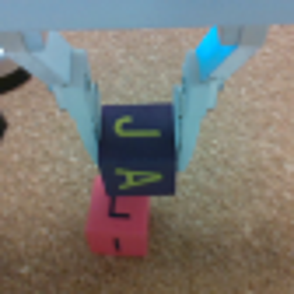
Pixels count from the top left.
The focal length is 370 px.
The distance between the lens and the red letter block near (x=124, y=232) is 20 centimetres.
